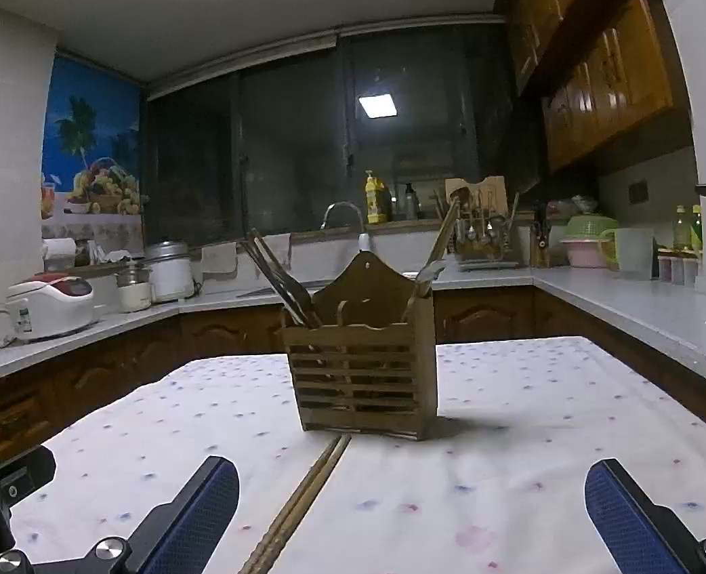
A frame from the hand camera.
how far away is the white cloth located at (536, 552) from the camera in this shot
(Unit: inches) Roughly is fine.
The camera is 8 in from the white cloth located at (536, 552).
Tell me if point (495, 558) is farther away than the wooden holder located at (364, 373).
No
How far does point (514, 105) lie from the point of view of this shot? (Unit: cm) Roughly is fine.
Around 196 cm.
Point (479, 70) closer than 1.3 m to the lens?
No
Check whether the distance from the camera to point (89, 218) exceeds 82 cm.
Yes
